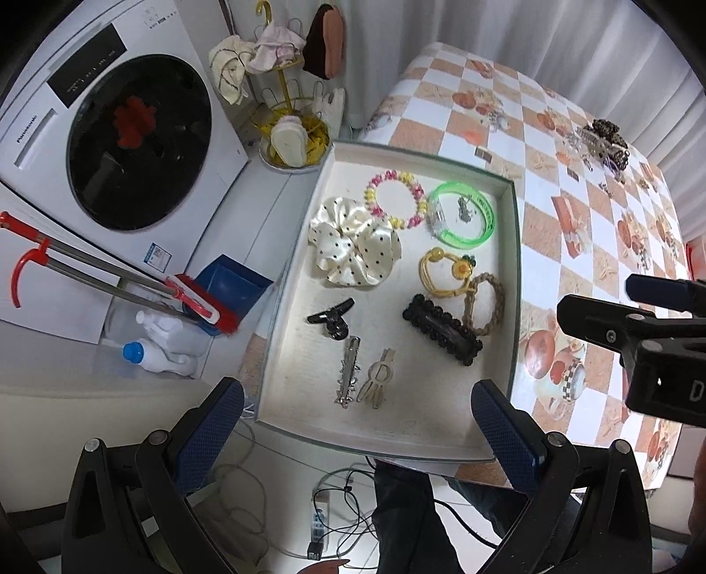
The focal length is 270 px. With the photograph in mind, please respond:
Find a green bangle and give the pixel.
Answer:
[463,217]

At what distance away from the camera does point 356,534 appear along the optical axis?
0.65 meters

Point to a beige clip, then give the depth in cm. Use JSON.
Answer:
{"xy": [380, 382], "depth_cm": 23.2}

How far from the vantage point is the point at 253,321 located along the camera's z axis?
2.756 feet

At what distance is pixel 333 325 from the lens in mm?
231

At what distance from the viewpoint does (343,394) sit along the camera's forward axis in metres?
0.23

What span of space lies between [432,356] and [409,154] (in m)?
0.21

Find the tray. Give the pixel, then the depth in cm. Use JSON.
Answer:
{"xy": [514, 274], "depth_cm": 23.4}

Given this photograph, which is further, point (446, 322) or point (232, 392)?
point (446, 322)

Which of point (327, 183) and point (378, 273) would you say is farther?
point (327, 183)

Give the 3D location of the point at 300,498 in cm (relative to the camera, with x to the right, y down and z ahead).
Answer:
(-17.9, 62.9, 69.2)

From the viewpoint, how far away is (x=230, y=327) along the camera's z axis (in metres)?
0.73

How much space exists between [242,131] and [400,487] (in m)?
1.47

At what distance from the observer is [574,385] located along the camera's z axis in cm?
22.9

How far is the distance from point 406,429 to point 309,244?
0.657 feet

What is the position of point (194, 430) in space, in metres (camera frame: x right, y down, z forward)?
(-0.052, 0.041, 0.069)

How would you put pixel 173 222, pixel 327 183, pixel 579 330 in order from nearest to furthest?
pixel 579 330 < pixel 327 183 < pixel 173 222

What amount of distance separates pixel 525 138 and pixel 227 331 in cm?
83.9

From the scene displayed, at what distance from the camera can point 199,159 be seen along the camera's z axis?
68.2 cm

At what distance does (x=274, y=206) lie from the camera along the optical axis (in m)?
0.94
